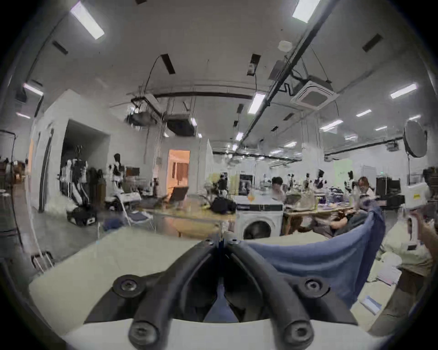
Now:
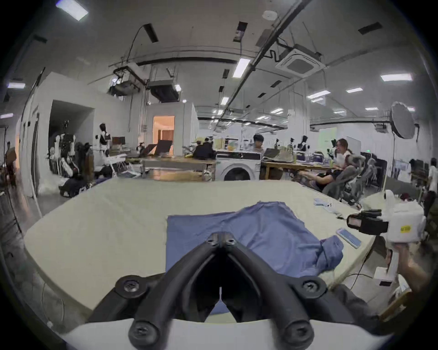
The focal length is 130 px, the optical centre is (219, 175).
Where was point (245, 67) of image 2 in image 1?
[261, 103]
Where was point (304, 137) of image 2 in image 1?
[320, 171]
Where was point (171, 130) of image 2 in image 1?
[186, 164]
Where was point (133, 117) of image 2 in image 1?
[149, 149]
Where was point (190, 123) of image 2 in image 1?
[205, 159]
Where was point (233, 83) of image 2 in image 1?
[248, 118]
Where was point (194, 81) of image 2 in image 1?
[209, 116]
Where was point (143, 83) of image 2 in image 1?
[160, 116]
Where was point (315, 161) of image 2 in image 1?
[336, 202]
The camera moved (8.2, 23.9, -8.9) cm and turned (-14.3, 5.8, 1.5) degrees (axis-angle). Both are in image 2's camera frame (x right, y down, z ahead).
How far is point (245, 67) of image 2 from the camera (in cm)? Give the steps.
In image 1: (261, 103)
Lens distortion: too large to triangulate
Depth ≈ 296.8 cm
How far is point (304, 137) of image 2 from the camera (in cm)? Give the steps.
In image 1: (320, 171)
Lens distortion: too large to triangulate
Depth ≈ 385.8 cm
